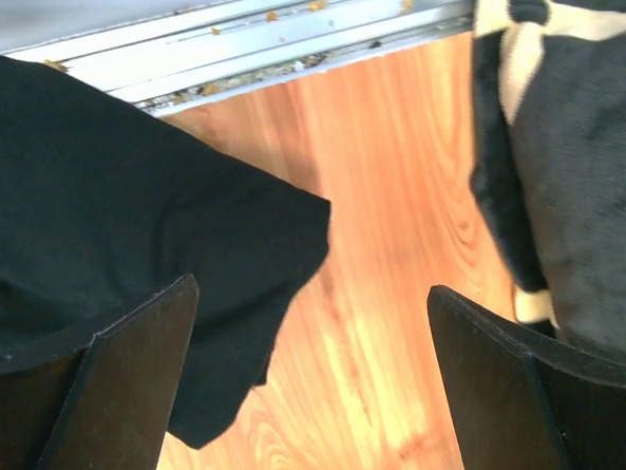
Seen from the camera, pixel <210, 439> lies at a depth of 26 cm.
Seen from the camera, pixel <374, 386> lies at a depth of 34 cm.
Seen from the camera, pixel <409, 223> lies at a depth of 32 cm.
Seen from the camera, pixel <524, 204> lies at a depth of 31 cm.
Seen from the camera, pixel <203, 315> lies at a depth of 24 cm.
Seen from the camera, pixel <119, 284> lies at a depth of 23 cm.
